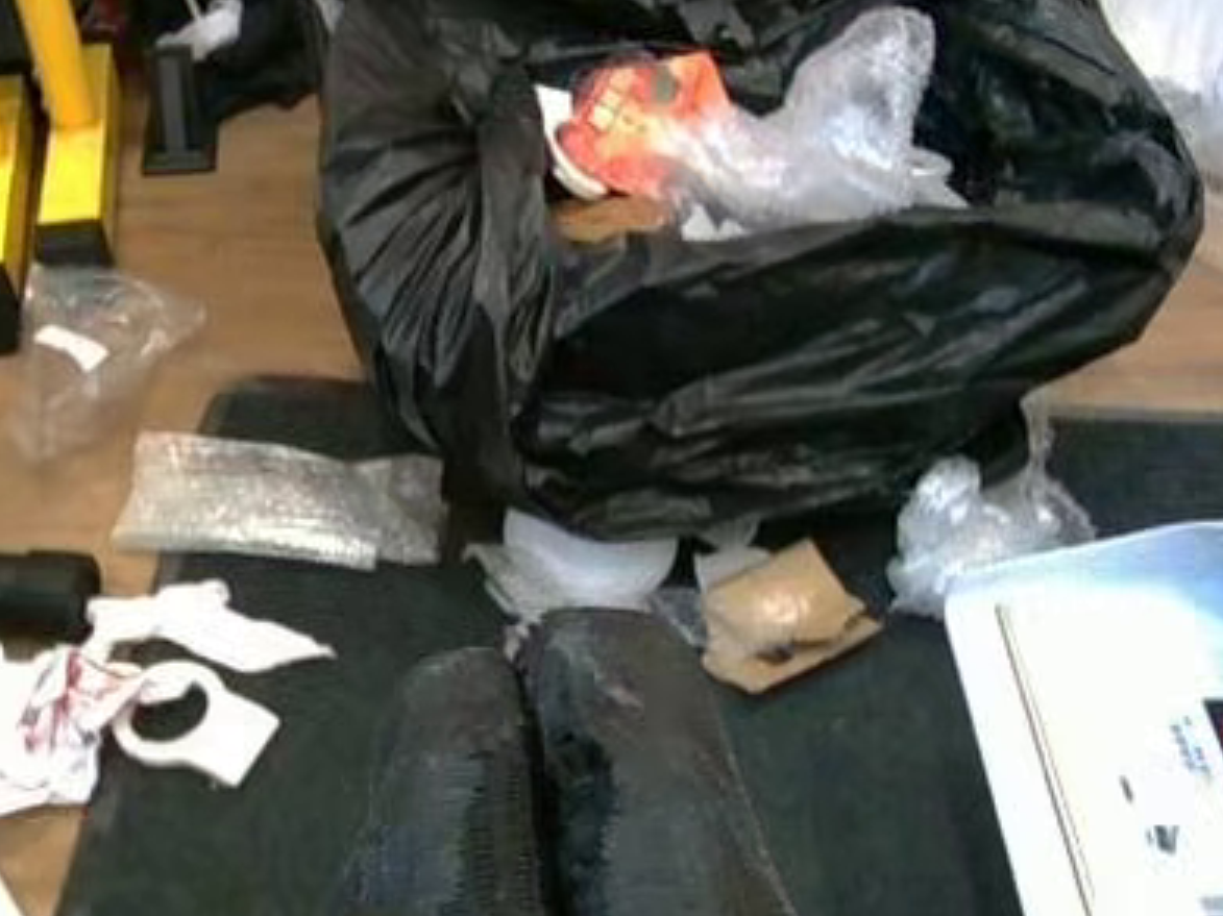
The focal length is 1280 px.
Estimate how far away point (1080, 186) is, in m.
0.77
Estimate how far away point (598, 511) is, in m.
0.73
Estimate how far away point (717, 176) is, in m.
0.79
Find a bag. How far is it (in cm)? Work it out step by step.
Location: (642, 382)
Edges: (323, 188), (1164, 115)
Size in pixels = √((1164 - 323)² + (188 - 115)²) = 844 px
Actual size ≈ 50.0 cm
Depth = focal length · actual size / size in pixels = 1280 · 50.0 / 844 = 75.8 cm
